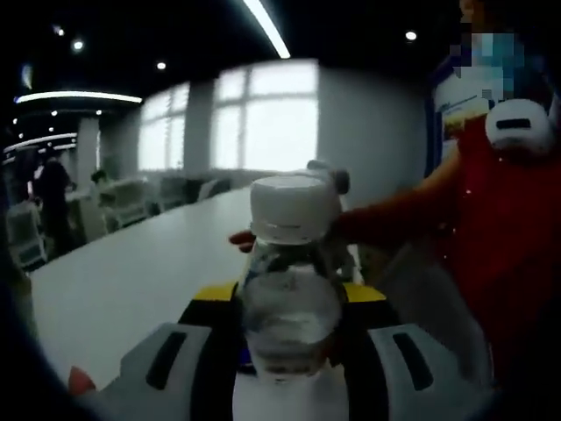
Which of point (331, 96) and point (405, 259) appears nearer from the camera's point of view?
point (405, 259)

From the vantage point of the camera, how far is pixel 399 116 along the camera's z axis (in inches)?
81.83

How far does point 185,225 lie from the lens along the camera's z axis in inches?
35.88

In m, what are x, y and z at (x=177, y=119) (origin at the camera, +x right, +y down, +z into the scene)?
(-2.168, -1.687, 2.897)

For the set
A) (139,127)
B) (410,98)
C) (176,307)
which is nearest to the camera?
(176,307)

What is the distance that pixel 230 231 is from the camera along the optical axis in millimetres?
898

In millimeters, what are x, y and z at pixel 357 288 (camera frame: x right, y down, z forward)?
(40, 48, 96)

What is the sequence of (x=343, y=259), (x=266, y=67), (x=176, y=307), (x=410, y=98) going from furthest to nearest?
(x=266, y=67)
(x=410, y=98)
(x=176, y=307)
(x=343, y=259)

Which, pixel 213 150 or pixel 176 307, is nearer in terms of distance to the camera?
pixel 176 307

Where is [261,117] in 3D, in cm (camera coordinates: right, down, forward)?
(-40.1, -134.3, 257.9)

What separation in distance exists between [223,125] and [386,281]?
3069 millimetres

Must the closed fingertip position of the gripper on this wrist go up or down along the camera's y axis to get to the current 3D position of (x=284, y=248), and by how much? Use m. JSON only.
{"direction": "up", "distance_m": 0.032}

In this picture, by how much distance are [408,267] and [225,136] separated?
9.942 feet

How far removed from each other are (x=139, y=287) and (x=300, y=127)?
2578 mm

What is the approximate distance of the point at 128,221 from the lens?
165.9cm

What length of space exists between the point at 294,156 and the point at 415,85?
2.26 m

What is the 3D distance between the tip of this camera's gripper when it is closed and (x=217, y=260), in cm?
57.5

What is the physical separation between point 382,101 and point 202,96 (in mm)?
3008

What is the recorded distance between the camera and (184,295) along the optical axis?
1.361 ft

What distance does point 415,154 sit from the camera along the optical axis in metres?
2.13

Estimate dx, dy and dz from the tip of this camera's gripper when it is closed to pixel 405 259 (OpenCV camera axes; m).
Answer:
(0.303, 0.086, 0.270)

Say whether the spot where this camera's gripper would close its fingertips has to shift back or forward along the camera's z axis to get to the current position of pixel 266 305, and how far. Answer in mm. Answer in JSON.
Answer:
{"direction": "back", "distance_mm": 44}

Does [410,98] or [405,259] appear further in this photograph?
[410,98]

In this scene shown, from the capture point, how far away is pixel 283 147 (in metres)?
2.61

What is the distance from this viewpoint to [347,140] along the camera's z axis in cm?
236.0

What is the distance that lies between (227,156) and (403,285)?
2.96 meters

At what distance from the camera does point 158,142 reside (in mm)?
3105
